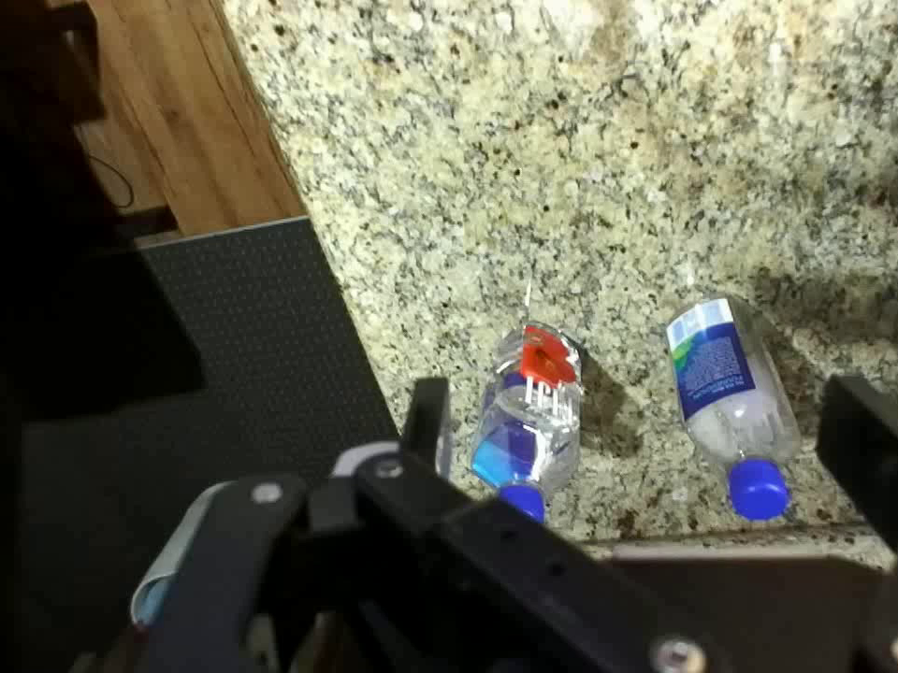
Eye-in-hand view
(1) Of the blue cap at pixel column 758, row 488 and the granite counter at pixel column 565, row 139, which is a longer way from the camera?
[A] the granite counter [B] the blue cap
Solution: A
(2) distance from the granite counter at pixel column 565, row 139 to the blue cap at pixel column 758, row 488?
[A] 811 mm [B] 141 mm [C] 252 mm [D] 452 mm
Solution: C
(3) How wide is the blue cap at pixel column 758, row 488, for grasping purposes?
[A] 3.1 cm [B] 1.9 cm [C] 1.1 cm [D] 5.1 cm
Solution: A
